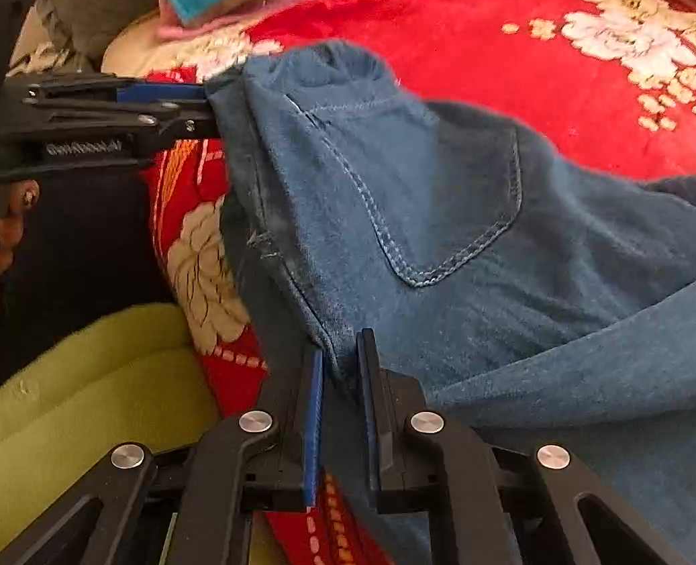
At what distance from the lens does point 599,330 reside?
119 millimetres

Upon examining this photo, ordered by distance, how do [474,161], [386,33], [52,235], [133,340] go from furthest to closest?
[386,33] → [52,235] → [133,340] → [474,161]

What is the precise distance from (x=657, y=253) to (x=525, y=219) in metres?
0.056

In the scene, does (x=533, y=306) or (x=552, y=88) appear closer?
(x=533, y=306)

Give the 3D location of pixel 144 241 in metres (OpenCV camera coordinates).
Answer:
(-0.143, -0.027, 0.264)

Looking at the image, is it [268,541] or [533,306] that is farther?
[268,541]

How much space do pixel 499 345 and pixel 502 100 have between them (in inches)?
8.10

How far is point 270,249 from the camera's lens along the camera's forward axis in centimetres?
12.5

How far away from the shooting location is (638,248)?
0.125 meters

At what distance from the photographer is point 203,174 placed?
262 mm

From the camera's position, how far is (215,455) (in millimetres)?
66

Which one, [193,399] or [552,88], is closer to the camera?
[193,399]

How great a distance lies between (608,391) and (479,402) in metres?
0.041

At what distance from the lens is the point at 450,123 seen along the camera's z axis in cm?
18.9

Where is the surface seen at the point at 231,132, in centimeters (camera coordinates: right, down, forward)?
(-4.8, -6.0, 15.5)

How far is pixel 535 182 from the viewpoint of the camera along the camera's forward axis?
0.486 feet

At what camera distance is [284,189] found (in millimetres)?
130

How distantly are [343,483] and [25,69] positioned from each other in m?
1.035

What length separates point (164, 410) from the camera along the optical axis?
0.179 meters

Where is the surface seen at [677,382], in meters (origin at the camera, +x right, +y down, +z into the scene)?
(0.106, 0.036, 0.099)

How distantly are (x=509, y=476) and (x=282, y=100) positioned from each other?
0.149m

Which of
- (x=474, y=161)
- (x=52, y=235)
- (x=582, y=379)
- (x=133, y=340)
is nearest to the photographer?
(x=582, y=379)

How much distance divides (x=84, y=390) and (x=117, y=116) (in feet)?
0.413
